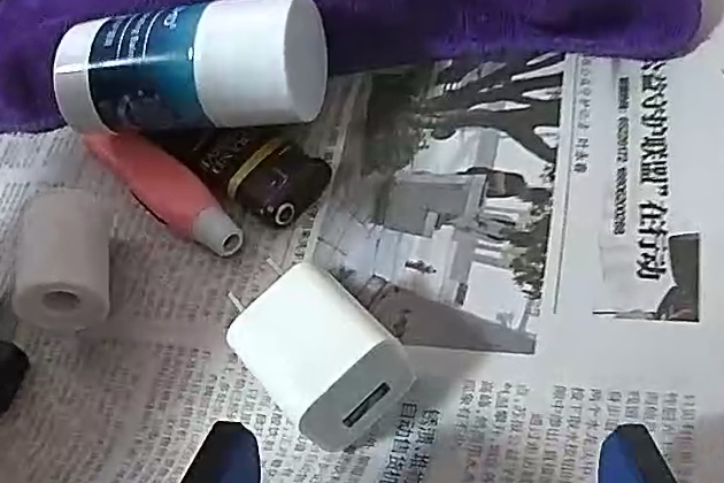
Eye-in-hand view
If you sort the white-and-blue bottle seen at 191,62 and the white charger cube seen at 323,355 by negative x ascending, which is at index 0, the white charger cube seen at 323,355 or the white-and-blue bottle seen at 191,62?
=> The white charger cube
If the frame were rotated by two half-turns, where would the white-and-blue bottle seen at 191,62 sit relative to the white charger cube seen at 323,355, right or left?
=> Left
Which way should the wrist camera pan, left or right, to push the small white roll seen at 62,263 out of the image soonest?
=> Right
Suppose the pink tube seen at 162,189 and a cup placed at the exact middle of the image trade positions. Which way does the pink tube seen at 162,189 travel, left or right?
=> Right
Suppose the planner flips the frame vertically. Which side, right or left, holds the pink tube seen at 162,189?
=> Left
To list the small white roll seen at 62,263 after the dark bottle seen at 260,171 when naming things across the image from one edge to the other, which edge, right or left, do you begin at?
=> Right
